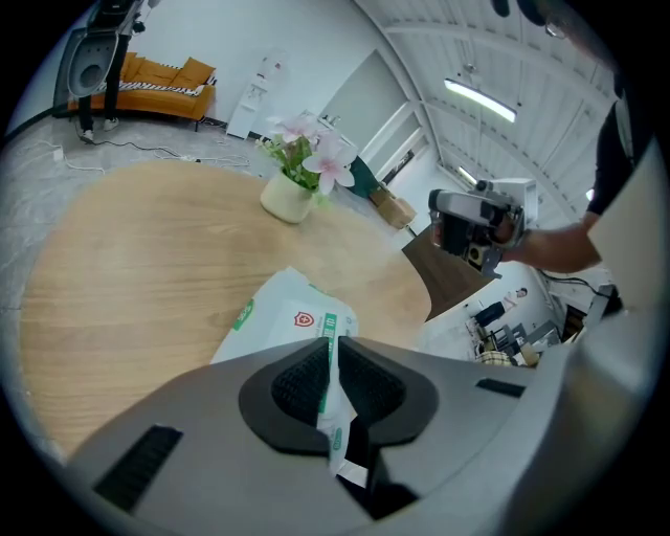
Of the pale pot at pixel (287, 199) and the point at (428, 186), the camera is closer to the pale pot at pixel (287, 199).
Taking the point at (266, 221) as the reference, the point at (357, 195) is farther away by 127.4 inches.
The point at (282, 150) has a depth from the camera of 9.2 inches.
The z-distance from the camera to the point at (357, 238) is 18.9 inches.
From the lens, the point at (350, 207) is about 96.5 inches away.
